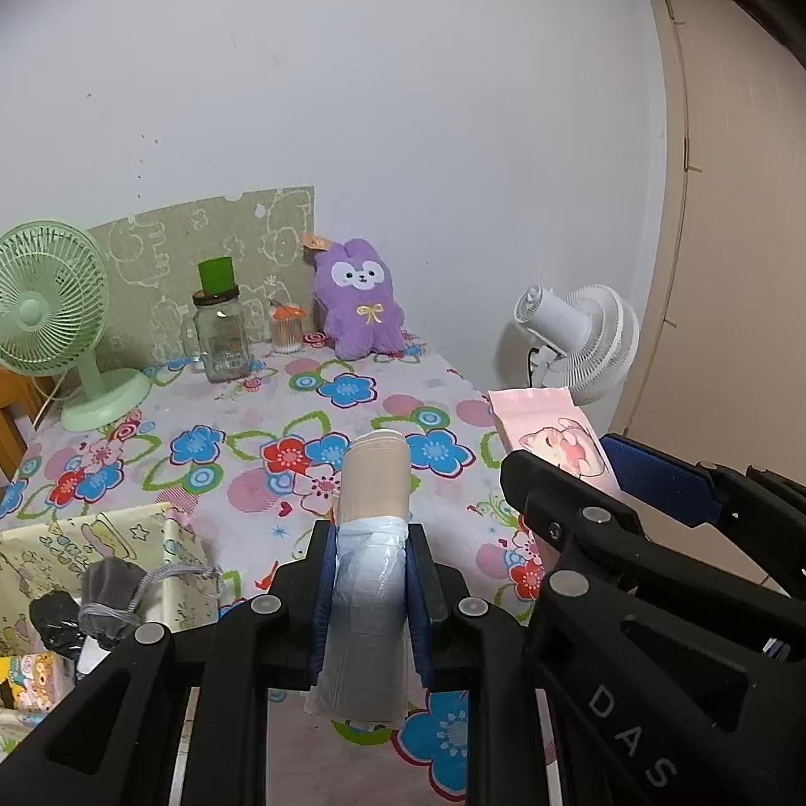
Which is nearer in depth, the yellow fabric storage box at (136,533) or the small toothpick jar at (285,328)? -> The yellow fabric storage box.
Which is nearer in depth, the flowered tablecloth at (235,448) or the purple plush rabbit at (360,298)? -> The flowered tablecloth.
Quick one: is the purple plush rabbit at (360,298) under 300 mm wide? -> Yes.
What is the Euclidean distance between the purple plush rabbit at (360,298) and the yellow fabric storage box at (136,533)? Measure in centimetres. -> It comes to 48.6 cm.
